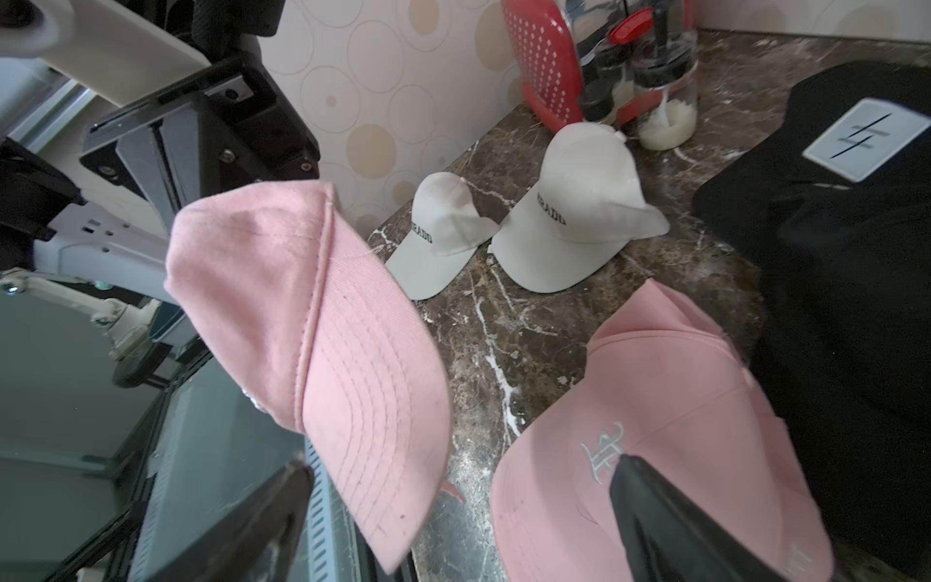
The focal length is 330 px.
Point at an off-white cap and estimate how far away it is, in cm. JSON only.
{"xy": [583, 211], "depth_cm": 34.5}
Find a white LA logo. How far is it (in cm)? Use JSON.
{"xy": [609, 451], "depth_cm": 21.7}
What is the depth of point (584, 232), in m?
0.379
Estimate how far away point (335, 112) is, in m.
0.617
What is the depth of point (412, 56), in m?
0.617
